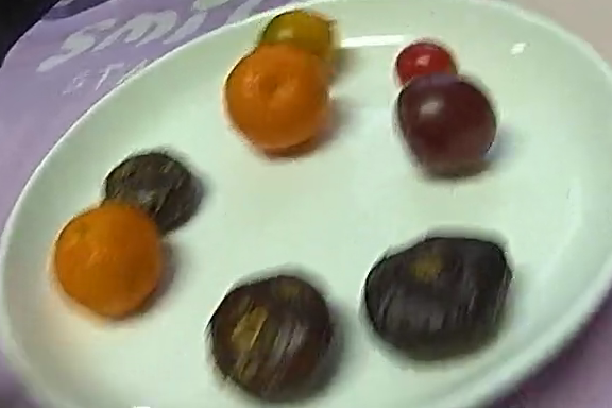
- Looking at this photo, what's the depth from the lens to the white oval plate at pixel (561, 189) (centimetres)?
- The distance between the lens and the white oval plate at pixel (561, 189) is 22.7 cm.
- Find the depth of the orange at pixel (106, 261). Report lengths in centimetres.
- The orange at pixel (106, 261) appears at a camera distance of 22.4 cm.
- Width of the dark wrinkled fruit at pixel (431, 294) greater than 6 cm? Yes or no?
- No
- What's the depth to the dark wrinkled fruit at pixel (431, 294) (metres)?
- Along the camera's viewing axis, the dark wrinkled fruit at pixel (431, 294) is 0.185 m out.
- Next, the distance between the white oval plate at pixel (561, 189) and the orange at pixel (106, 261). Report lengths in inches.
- The vector from the white oval plate at pixel (561, 189) to the orange at pixel (106, 261) has a length of 6.5 in.
